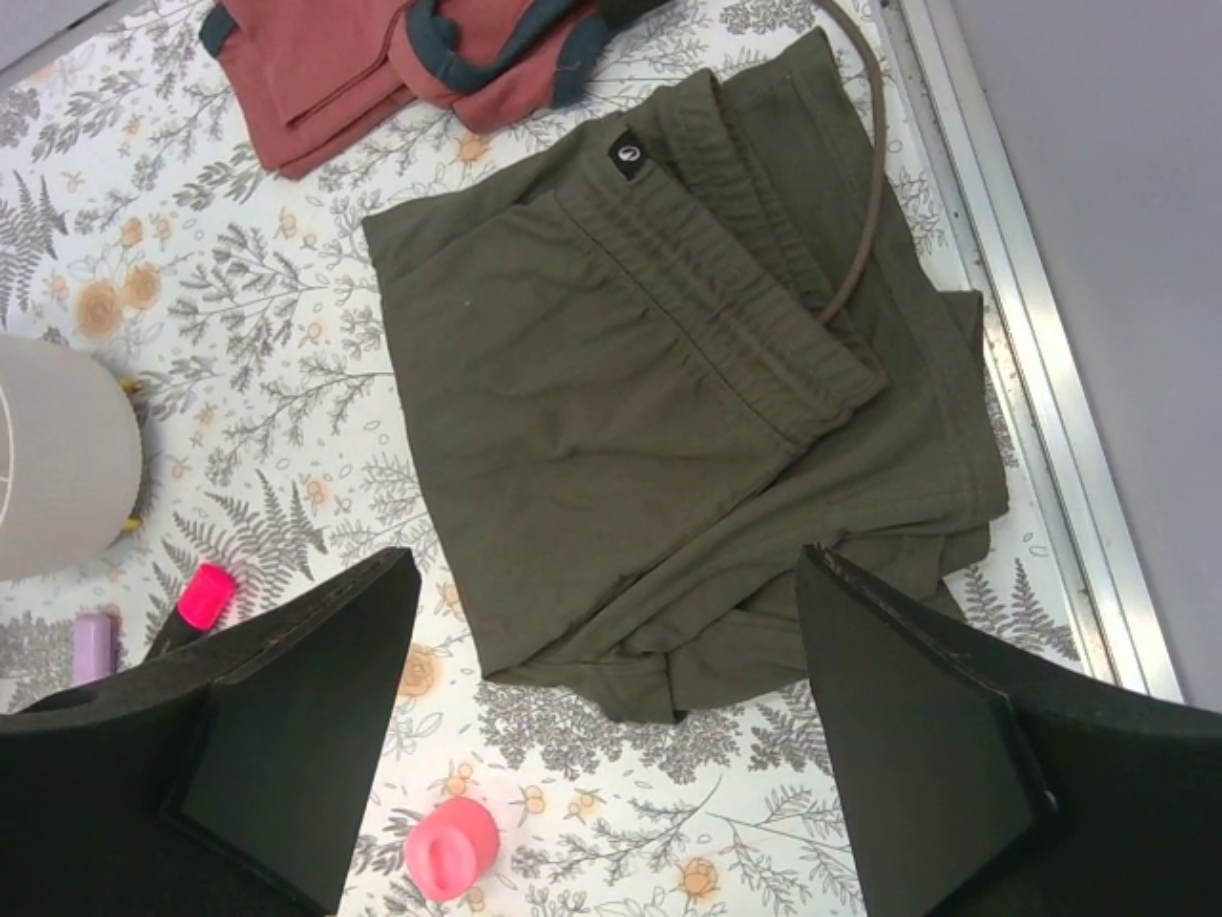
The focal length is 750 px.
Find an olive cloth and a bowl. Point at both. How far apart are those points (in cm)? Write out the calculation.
Olive cloth: pixel (669, 402), depth ≈ 34.5 cm
Bowl: pixel (58, 461), depth ≈ 40.9 cm
Difference across the image ≈ 33.3 cm
Depth difference = 40.9 - 34.5 = 6.4 cm
Straight-line distance = sqrt(difference across the image^2 + depth difference^2) = sqrt(33.3^2 + 6.4^2) = 33.9 cm
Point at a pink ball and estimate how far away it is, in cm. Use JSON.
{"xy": [453, 845], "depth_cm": 38.2}
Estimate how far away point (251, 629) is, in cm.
9.8
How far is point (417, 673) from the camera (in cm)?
42.2
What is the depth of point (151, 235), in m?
0.483
